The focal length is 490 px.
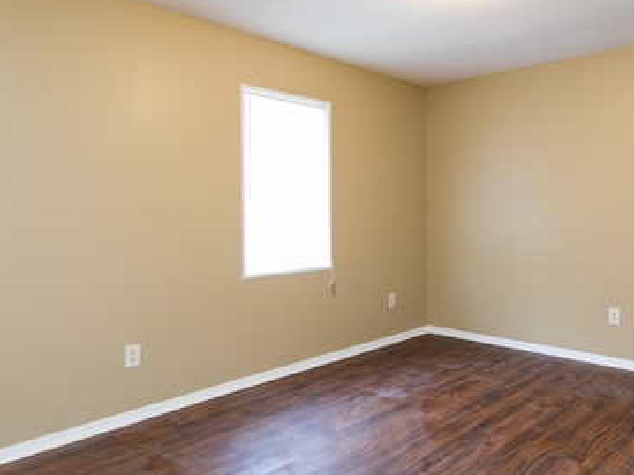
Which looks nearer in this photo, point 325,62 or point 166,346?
point 166,346

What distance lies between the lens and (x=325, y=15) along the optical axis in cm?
309

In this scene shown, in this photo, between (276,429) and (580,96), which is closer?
(276,429)

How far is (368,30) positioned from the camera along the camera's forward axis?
3.36 metres

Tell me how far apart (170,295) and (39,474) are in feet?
3.52

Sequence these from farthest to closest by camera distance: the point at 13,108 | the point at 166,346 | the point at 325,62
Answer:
the point at 325,62
the point at 166,346
the point at 13,108

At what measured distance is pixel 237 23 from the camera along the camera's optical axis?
3317 mm

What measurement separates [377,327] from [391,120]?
193cm

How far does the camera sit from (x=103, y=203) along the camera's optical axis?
9.80 ft

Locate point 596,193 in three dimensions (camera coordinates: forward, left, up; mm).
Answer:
(3727, -2271, 357)

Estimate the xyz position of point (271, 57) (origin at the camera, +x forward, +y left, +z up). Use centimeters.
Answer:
(366, 33, 136)

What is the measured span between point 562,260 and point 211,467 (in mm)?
3067

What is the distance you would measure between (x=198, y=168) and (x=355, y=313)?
1866 mm

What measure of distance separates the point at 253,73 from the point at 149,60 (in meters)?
0.75

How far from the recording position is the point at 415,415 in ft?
9.92

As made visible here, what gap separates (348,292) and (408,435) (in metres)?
1.65

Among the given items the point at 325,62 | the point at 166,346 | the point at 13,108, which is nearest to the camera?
the point at 13,108

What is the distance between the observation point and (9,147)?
2.68 m

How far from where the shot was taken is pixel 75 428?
2961 mm

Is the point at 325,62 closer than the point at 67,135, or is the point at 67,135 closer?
the point at 67,135

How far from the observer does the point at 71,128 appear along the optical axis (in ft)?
9.36

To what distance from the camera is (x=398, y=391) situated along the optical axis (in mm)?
3437

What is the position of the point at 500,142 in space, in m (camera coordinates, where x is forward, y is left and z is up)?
(4.31, -1.71, 0.88)
